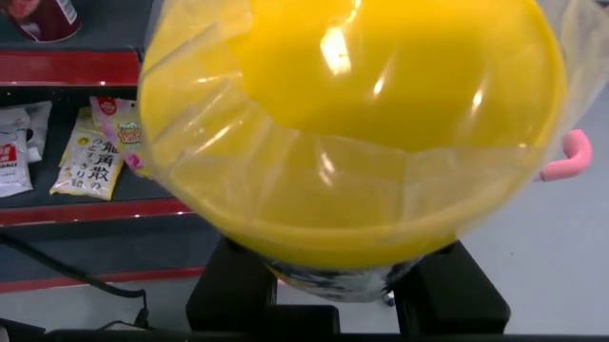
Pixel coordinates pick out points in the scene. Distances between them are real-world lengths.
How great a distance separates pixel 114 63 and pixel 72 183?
458 millimetres

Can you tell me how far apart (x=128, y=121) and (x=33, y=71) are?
26.1cm

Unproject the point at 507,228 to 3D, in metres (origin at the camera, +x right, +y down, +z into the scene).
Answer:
(0.884, 0.241, 1.334)

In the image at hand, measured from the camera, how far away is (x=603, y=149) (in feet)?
5.27

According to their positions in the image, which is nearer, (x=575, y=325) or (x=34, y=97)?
(x=34, y=97)

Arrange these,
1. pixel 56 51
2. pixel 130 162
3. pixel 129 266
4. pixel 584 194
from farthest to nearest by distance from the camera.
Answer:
pixel 584 194 > pixel 129 266 > pixel 130 162 > pixel 56 51

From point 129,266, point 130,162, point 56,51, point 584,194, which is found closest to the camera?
point 56,51

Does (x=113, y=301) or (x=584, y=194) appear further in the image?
(x=584, y=194)

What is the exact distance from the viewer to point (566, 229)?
135.6 cm

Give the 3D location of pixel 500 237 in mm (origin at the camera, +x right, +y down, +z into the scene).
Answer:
(836, 277, 1311)

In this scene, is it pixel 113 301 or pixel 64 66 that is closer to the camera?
pixel 64 66

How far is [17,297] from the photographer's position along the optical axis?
104.8 cm

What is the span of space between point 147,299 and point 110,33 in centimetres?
97.7

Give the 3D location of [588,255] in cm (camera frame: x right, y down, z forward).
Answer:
(120.0, 34.5, 130.1)

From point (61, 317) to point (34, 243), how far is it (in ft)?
0.85

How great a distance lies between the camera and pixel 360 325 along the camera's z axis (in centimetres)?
108.8

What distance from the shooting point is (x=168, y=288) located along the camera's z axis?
1108 millimetres

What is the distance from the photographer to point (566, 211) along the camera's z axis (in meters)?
1.40

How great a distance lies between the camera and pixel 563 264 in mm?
1273

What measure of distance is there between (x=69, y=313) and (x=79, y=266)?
0.17 m

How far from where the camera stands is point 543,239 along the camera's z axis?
1.32 meters

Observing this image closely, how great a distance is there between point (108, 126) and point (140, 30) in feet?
1.07

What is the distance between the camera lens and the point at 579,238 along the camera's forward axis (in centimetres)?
133.7
